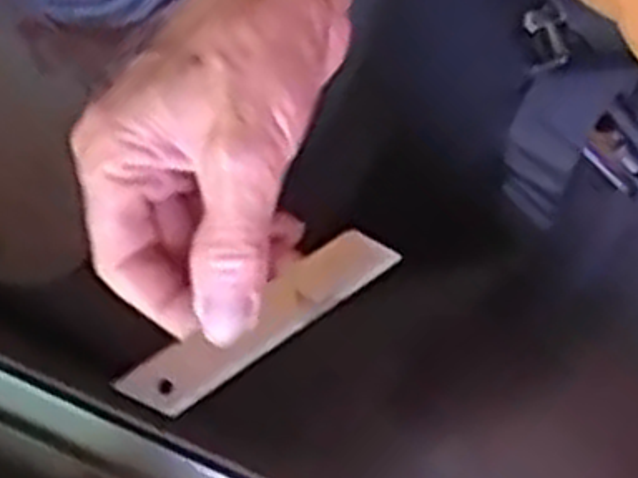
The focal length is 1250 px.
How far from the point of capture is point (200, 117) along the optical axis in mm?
384

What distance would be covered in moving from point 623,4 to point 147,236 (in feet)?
0.569

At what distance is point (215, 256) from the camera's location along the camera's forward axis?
0.386 metres

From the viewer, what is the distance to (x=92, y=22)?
105.5 cm

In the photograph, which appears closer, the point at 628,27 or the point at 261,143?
the point at 261,143

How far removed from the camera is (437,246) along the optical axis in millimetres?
1415

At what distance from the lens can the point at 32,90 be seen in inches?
42.36

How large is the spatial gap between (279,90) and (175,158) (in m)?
0.042

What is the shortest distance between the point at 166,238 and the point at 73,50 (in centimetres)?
70.9

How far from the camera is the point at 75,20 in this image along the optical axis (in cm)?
105.1

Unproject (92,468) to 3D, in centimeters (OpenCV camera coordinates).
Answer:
(-9.8, 10.0, 54.9)

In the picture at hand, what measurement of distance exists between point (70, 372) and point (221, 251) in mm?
701

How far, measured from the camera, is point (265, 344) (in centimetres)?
40.1

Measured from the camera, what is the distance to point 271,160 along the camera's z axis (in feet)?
1.254

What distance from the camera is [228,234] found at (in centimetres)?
38.4

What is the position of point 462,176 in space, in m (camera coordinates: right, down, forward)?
(0.163, -0.071, 1.415)

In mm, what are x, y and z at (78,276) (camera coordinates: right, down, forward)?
(-205, 32, 1079)

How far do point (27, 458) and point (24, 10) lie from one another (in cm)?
59.5

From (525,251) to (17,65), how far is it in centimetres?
62.7
